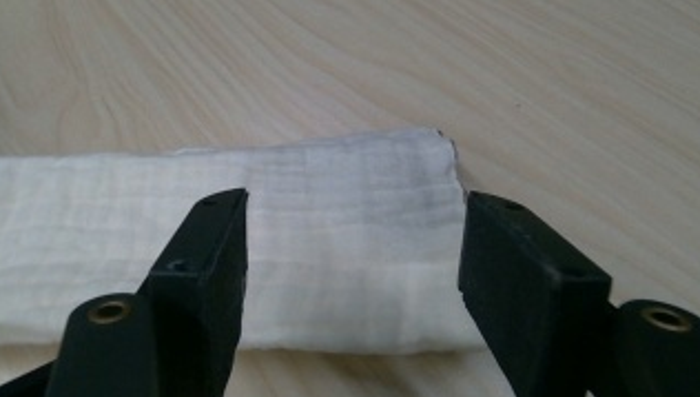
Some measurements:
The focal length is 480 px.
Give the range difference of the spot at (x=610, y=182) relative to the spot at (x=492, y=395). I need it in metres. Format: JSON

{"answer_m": 0.038}

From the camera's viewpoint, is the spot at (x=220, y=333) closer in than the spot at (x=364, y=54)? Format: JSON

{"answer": true}

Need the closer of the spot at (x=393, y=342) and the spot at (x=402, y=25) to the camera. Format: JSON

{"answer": "spot at (x=393, y=342)"}

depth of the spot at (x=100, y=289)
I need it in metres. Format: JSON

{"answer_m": 0.152}

